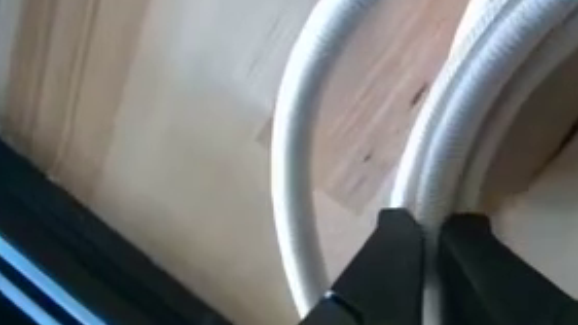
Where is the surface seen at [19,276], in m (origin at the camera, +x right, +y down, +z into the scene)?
(-0.058, 0.025, 0.152)

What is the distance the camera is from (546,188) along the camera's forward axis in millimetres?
98

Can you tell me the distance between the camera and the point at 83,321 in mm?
148

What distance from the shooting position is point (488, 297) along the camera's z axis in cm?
7.4

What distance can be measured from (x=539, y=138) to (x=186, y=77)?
6.2cm

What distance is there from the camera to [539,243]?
102 mm

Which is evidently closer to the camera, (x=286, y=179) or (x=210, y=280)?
(x=286, y=179)

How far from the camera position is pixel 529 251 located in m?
0.104

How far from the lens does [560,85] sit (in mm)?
92

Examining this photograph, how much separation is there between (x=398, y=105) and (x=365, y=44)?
0.036 feet

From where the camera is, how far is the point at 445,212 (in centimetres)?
10.2

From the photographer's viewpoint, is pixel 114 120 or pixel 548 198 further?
pixel 114 120

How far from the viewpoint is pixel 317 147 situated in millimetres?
114

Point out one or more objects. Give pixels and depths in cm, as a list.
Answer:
- white coil [424, 165]: 10.0 cm
- black frame rail [15, 237]: 15.0 cm

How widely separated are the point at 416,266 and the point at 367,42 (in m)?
0.037

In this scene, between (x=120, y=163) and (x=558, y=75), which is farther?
(x=120, y=163)

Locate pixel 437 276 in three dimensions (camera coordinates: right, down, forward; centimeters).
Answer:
(2.1, 1.6, 9.2)
